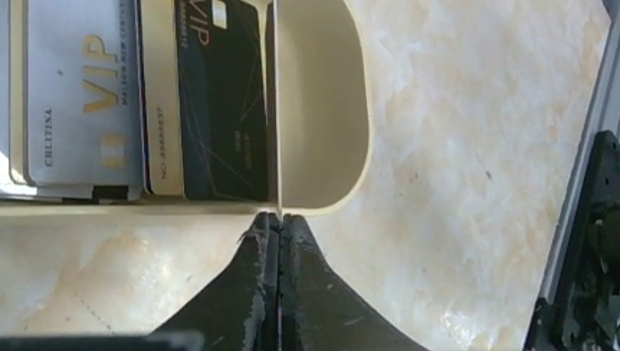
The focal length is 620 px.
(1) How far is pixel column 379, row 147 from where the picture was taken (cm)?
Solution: Roughly 32.3 cm from the viewpoint.
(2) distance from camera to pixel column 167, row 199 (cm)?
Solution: It's about 21.5 cm away.
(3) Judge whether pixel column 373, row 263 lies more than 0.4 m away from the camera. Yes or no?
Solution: no
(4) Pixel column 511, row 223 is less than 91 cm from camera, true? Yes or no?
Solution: yes
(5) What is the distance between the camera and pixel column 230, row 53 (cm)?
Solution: About 24.8 cm from the camera.
